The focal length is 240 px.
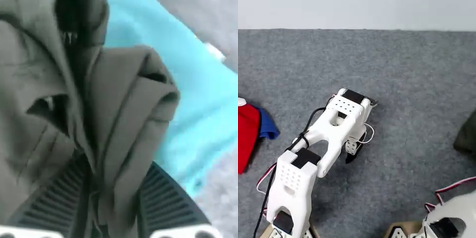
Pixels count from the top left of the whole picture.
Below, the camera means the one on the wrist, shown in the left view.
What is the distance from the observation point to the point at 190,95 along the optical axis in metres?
0.167

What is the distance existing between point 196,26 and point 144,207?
15.9 cm

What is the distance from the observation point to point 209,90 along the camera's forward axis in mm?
168

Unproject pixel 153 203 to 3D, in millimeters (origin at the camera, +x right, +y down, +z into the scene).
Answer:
(13, 32, 93)

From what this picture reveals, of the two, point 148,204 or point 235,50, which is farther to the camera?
point 235,50

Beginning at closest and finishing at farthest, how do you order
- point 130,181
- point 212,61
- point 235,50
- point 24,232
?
point 24,232 < point 130,181 < point 212,61 < point 235,50

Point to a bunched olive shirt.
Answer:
(34, 95)

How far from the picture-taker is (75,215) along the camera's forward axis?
8.8 centimetres

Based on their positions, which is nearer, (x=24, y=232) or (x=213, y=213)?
(x=24, y=232)

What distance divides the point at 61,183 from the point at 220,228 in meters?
0.170

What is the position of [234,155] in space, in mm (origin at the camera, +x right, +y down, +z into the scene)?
(100, 31, 207)

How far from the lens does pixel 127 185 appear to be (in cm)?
10.2

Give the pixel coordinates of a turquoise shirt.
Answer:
(207, 111)

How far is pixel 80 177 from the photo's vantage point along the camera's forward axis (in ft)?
0.347

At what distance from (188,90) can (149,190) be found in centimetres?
9.1

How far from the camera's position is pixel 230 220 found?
0.688 feet

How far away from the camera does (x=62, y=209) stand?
0.292ft

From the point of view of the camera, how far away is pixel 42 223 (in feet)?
0.271
